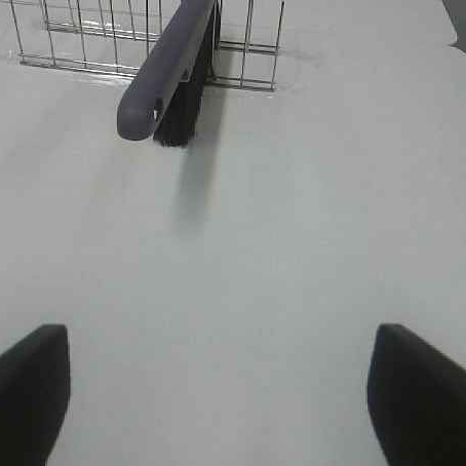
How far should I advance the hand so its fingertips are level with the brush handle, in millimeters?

About 325 mm, forward only.

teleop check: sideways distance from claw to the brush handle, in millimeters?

Looks like 33 mm to the left.

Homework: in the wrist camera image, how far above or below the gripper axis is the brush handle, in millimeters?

Go 50 mm up.

